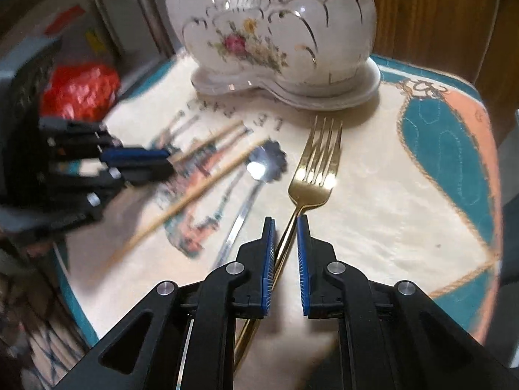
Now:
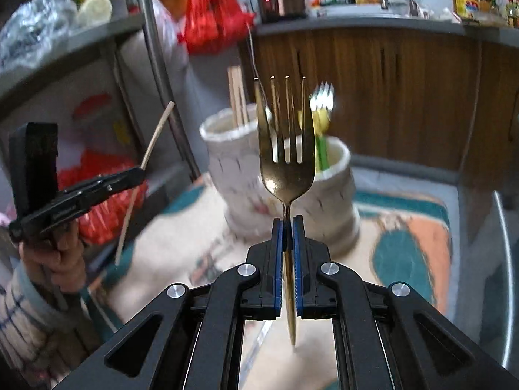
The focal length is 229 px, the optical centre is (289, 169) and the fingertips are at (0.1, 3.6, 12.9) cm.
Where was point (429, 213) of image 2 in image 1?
[467, 92]
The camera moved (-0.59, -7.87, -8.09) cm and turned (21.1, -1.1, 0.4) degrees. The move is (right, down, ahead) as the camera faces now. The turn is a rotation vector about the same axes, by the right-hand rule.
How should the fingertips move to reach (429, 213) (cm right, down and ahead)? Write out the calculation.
Same point in image 1: (467, 92)
Lens distortion: too large to triangulate
Depth by eye ≈ 27.9 cm
Right of the camera ≈ 20.2 cm
Down from the camera ≈ 6.3 cm
From the fingertips = (right, down, depth) - fingertips = (20.2, 6.3, 27.9) - (0.1, 3.6, 12.9) = (20.1, 2.7, 15.0) cm
Would the fingertips close on that exact spot? no
